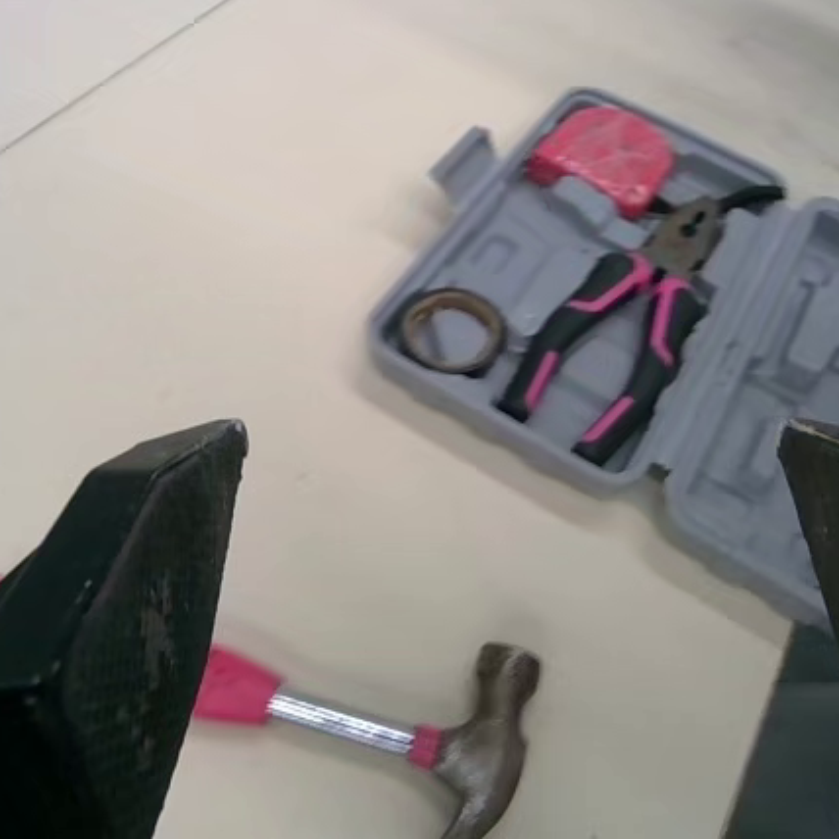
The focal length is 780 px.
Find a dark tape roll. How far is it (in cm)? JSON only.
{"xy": [426, 304], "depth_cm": 31.2}
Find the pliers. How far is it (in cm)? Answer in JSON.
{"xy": [661, 269], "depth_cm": 33.6}
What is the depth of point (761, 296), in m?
0.33
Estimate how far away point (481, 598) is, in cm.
26.4
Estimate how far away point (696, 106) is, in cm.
42.0
